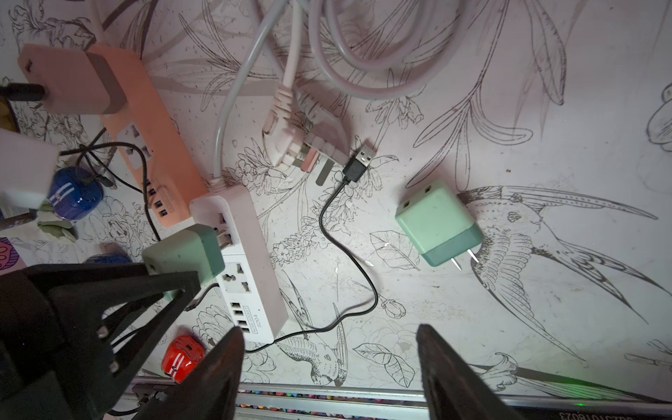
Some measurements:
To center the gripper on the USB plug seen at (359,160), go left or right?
right

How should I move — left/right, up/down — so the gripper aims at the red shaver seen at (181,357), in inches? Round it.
8 left / 9 down

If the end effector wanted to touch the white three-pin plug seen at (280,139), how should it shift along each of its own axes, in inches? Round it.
1 left / 2 up / 4 forward

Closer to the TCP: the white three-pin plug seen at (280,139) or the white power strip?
white three-pin plug

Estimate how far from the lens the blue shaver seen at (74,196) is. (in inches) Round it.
12

